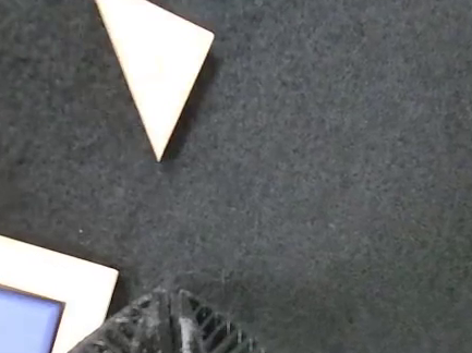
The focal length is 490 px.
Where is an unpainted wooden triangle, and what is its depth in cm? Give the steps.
Position in the image: (153, 57)
Endpoints: (123, 74), (213, 39)
Size in pixels = √((213 − 123)² + (74 − 39)²) = 97 px
Physical size ≈ 2.6 cm
Depth = focal length × physical size / size in pixels = 490 × 2.6 / 97 = 13.1 cm
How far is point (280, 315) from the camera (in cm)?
13.9
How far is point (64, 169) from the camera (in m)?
0.133
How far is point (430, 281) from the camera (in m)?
0.143
